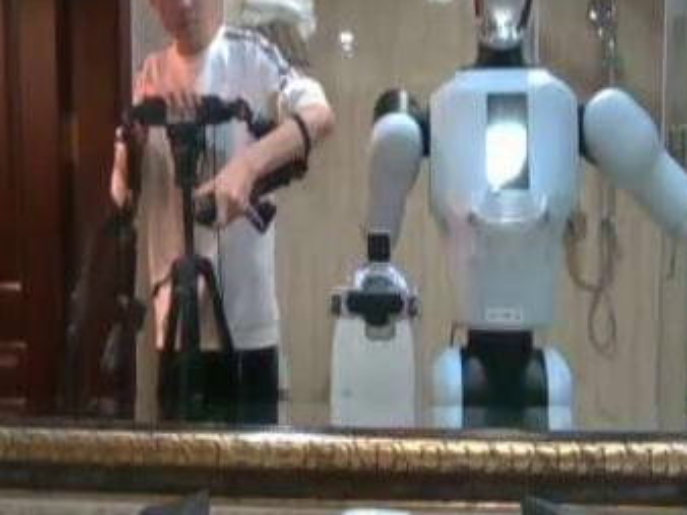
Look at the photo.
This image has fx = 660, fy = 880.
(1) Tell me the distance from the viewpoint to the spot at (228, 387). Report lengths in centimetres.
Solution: 161.9 centimetres
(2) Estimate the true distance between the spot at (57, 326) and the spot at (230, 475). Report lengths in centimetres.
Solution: 140.0 centimetres
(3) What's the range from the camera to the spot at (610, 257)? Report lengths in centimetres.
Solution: 205.1 centimetres
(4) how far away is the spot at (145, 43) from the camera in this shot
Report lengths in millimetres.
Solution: 1798 millimetres
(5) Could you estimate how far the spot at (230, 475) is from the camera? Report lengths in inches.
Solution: 22.4 inches
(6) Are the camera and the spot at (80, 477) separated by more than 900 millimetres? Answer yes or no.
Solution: no
